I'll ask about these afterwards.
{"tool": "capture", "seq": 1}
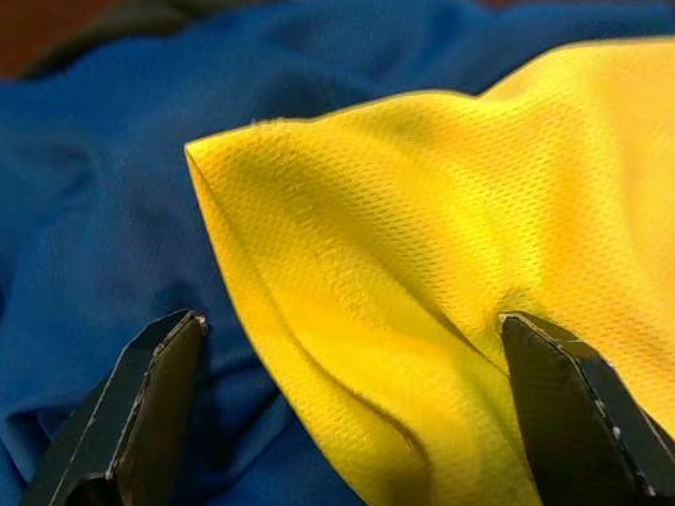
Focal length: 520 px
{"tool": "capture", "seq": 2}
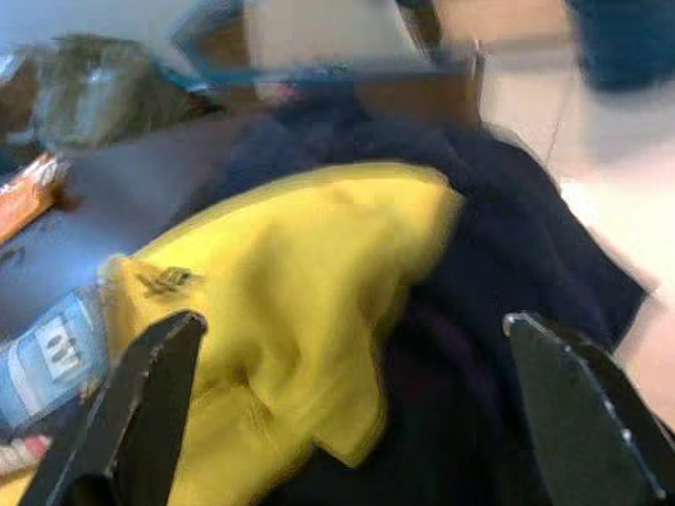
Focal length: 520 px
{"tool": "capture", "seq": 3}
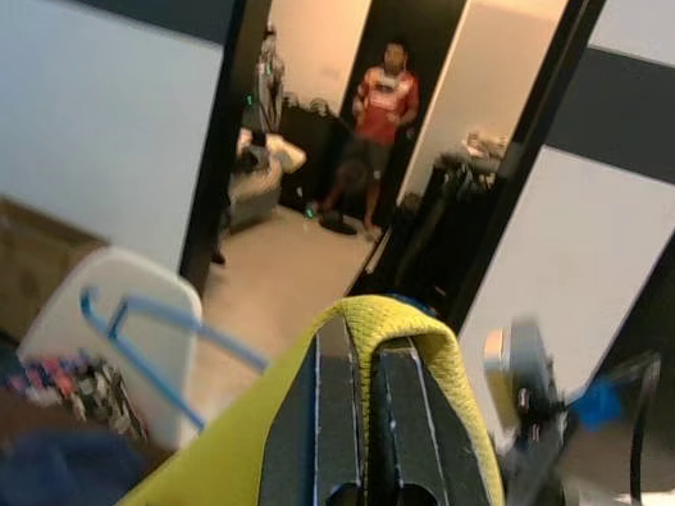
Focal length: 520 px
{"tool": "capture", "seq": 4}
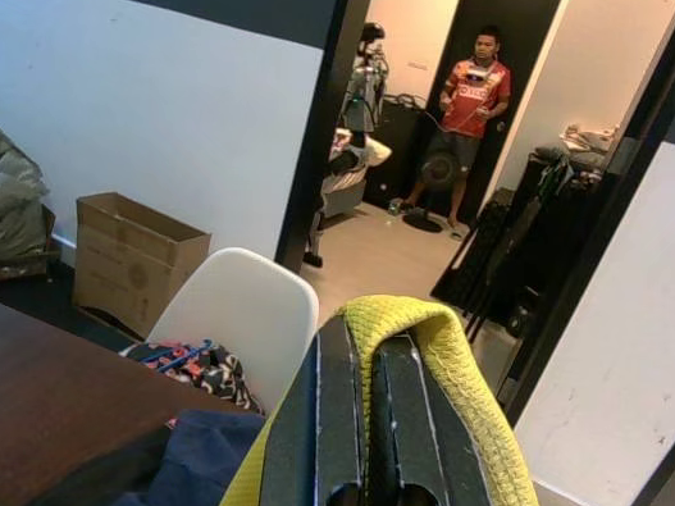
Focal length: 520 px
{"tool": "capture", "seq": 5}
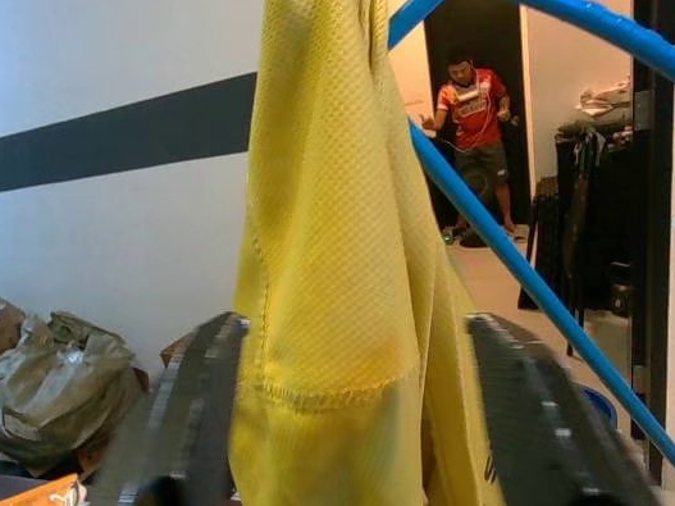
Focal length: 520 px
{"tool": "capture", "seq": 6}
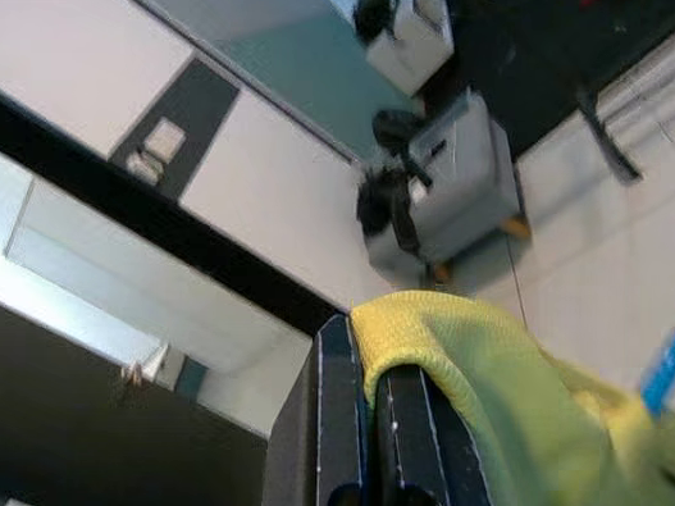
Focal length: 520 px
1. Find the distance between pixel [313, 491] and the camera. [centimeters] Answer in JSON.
{"estimate_cm": 6.5}
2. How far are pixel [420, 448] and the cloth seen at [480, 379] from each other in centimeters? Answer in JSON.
{"estimate_cm": 3.2}
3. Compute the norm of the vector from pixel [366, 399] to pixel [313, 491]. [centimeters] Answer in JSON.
{"estimate_cm": 1.8}
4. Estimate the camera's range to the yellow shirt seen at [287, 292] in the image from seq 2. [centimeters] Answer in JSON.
{"estimate_cm": 20.0}
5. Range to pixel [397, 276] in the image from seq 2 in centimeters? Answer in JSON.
{"estimate_cm": 21.0}
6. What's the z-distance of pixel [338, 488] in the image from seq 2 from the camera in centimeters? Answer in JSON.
{"estimate_cm": 18.3}
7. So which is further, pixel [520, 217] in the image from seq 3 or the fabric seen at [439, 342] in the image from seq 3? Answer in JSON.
{"estimate": "pixel [520, 217] in the image from seq 3"}
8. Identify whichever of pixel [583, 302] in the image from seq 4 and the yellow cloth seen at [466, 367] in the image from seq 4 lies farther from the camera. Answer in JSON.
{"estimate": "pixel [583, 302] in the image from seq 4"}
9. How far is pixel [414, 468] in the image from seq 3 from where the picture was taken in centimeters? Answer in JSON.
{"estimate_cm": 6.9}
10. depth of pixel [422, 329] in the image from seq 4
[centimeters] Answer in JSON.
{"estimate_cm": 10.4}
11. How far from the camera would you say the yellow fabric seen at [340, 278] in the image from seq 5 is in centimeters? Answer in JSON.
{"estimate_cm": 11.3}
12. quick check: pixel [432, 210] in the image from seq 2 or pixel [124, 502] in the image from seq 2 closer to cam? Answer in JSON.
{"estimate": "pixel [124, 502] in the image from seq 2"}
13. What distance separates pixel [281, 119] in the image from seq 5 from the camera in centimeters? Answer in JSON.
{"estimate_cm": 12.3}
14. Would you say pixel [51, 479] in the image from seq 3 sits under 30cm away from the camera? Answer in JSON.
{"estimate": false}
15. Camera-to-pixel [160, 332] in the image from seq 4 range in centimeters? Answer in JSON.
{"estimate_cm": 87.3}
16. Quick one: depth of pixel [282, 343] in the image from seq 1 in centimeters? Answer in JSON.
{"estimate_cm": 10.1}
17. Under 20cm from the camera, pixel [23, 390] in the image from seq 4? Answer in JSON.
{"estimate": false}
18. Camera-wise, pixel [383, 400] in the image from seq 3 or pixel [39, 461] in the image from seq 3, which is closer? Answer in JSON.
{"estimate": "pixel [383, 400] in the image from seq 3"}
